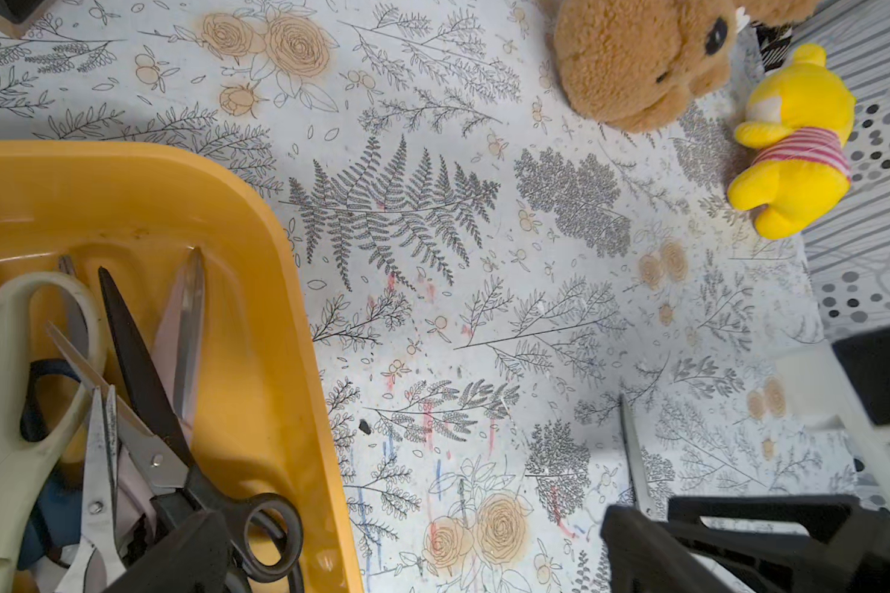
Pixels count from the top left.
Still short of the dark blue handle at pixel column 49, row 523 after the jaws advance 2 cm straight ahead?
Yes
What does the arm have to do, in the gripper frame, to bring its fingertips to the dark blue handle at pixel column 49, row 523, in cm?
Left by 13.6 cm, down by 5.4 cm, forward by 4.0 cm
